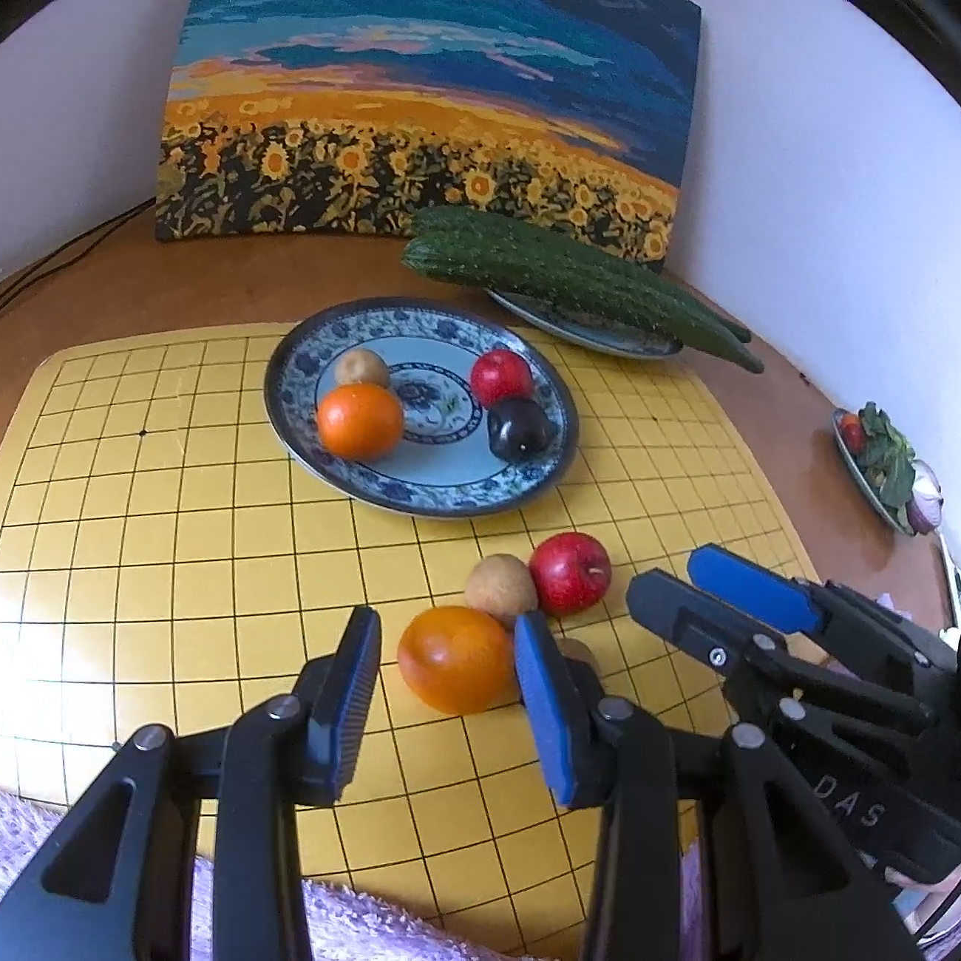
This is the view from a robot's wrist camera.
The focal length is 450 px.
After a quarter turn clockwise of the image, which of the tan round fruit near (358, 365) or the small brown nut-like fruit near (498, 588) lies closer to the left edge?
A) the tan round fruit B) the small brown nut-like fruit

B

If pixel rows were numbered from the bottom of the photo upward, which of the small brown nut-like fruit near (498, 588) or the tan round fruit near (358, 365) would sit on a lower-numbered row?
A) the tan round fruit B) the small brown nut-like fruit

B

